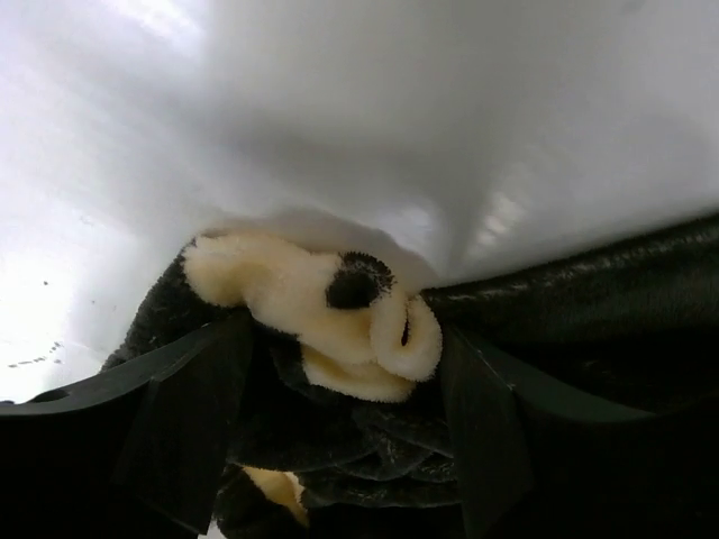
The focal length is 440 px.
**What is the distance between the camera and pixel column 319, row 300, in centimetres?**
About 12.9 cm from the camera.

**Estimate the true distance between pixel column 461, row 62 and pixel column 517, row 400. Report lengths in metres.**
0.066 m

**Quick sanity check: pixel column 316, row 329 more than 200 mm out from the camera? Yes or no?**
No.

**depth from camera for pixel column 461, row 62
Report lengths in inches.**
3.5 in from the camera.

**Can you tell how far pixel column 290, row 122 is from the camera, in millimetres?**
Maybe 101 mm.

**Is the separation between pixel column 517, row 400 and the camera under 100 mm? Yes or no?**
Yes.

